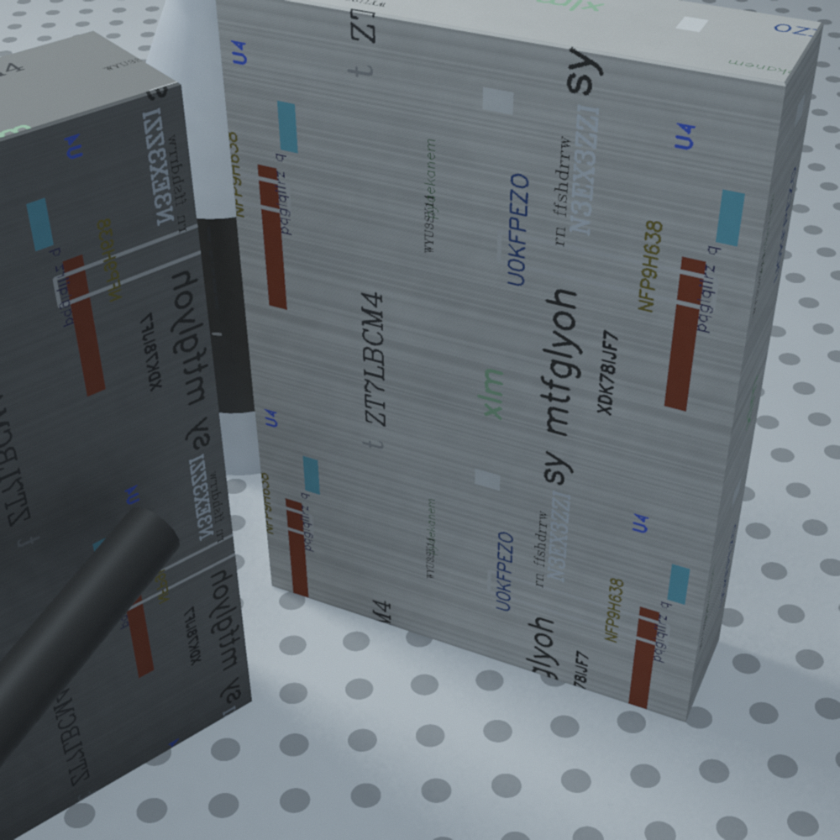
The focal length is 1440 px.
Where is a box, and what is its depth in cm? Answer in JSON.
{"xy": [515, 312], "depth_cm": 52.2}
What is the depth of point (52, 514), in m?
0.494
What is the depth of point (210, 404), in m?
0.517
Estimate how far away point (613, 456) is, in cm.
54.0
